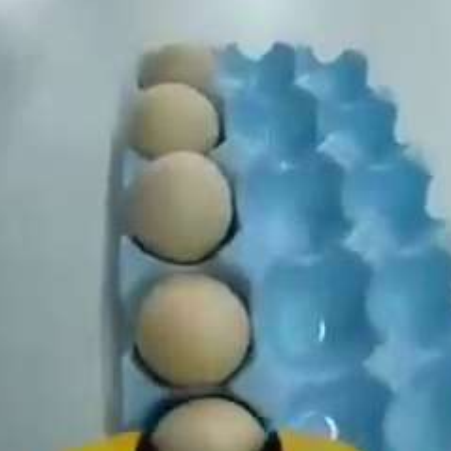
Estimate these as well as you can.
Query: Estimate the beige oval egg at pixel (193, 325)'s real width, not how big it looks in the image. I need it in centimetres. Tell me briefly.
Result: About 3.7 centimetres across.
